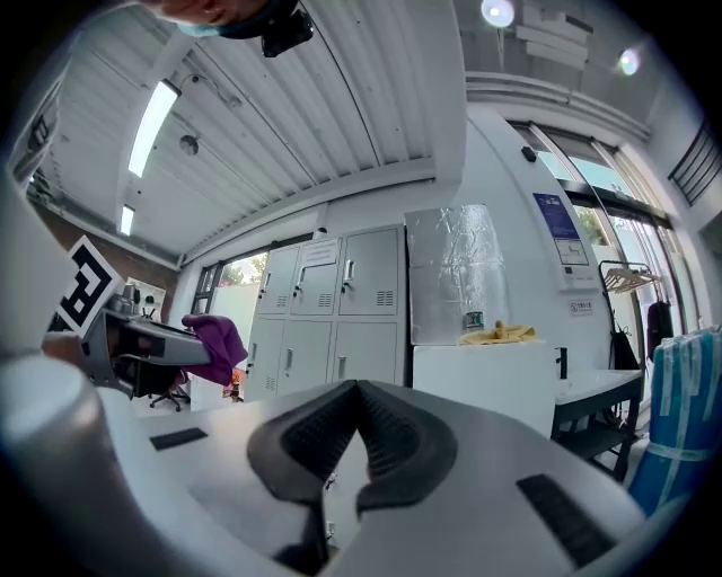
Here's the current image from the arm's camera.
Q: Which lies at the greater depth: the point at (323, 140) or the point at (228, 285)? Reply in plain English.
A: Between the point at (323, 140) and the point at (228, 285), the object deeper in the scene is the point at (228, 285).
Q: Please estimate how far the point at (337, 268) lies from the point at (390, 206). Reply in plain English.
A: The distance separating the point at (337, 268) and the point at (390, 206) is roughly 0.93 m.
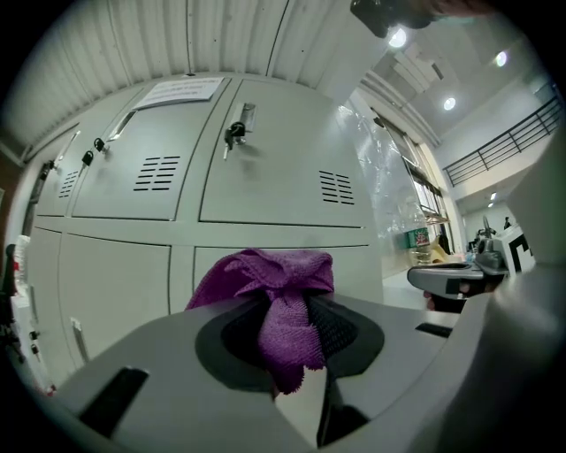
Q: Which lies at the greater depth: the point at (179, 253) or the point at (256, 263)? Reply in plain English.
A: Between the point at (179, 253) and the point at (256, 263), the object deeper in the scene is the point at (179, 253).
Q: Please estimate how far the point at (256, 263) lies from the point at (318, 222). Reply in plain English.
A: The distance separating the point at (256, 263) and the point at (318, 222) is roughly 0.13 m.
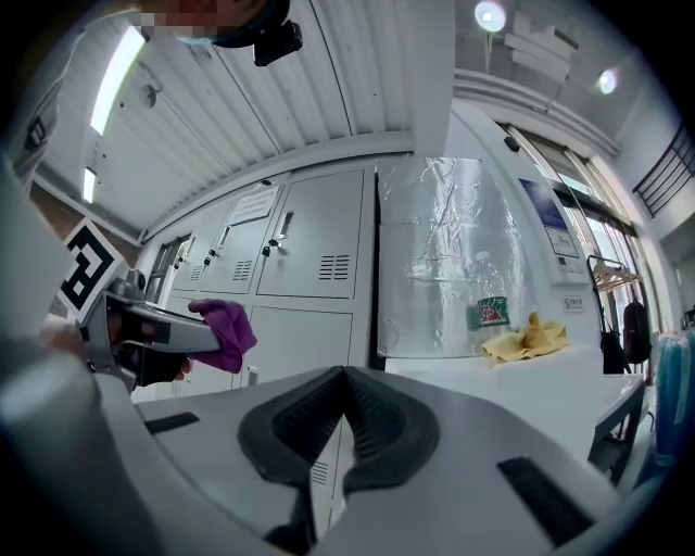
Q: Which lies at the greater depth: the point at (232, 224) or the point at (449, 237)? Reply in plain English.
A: Between the point at (232, 224) and the point at (449, 237), the object deeper in the scene is the point at (232, 224).
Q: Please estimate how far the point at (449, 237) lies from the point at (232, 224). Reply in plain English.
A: The distance separating the point at (449, 237) and the point at (232, 224) is roughly 0.71 m.
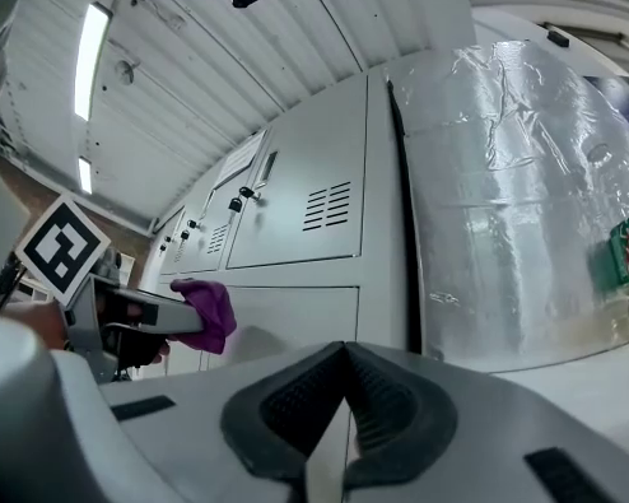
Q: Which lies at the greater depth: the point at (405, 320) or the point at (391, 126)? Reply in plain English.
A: Between the point at (405, 320) and the point at (391, 126), the object deeper in the scene is the point at (391, 126).
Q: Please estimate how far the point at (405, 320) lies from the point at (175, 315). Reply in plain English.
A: The distance separating the point at (405, 320) and the point at (175, 315) is roughly 0.22 m.
